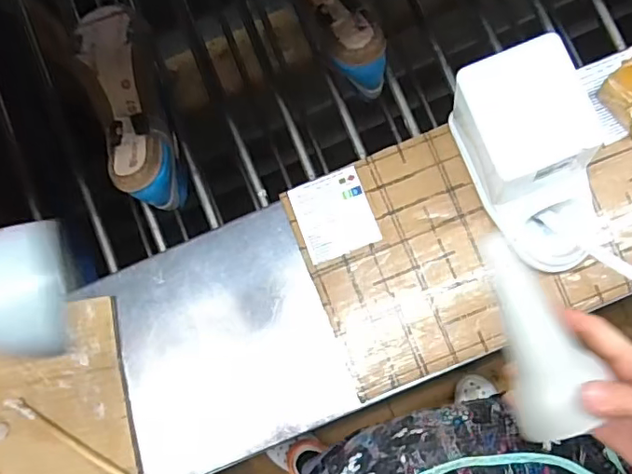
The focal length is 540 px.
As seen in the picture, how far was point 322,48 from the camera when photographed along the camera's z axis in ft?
2.027

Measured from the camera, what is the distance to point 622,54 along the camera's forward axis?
0.546 meters

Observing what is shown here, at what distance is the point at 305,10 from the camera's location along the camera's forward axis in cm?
63.8

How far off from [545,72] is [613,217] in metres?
0.168

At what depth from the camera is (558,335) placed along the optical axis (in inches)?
12.66

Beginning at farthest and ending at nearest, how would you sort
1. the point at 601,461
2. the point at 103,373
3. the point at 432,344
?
1. the point at 103,373
2. the point at 432,344
3. the point at 601,461

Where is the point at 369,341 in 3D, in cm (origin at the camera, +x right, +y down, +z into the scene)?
(5.7, 10.8, 53.9)

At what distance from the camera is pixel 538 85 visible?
45.4 centimetres

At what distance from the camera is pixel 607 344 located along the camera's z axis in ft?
1.095

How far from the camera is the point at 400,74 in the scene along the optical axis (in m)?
0.977

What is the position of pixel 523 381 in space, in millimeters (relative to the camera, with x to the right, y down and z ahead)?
(136, 94, 326)

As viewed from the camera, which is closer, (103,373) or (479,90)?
(479,90)

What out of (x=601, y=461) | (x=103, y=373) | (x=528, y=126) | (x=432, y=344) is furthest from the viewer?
(x=103, y=373)

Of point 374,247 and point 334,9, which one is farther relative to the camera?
point 334,9

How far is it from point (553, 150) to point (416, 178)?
0.156 meters

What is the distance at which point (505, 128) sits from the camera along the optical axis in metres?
0.456

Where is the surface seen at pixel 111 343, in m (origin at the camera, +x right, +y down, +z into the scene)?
(-0.210, 0.116, 0.601)

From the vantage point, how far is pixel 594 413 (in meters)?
0.287

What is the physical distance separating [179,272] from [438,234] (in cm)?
28.3

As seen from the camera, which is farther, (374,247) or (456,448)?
(374,247)

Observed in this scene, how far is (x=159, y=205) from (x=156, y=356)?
17.8 cm

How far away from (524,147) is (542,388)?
22.3 centimetres

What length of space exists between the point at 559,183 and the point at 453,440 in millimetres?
262
